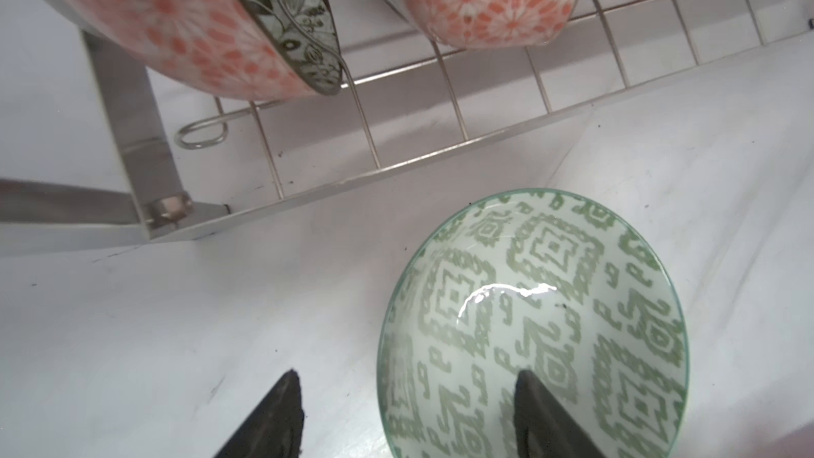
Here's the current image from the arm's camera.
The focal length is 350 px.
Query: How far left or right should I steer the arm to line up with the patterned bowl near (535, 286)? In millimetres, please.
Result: Right 66 millimetres
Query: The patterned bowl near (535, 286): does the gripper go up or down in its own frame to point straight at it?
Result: Down
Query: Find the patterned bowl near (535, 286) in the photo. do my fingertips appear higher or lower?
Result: Lower
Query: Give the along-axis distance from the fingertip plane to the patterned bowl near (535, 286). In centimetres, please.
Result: 8 centimetres
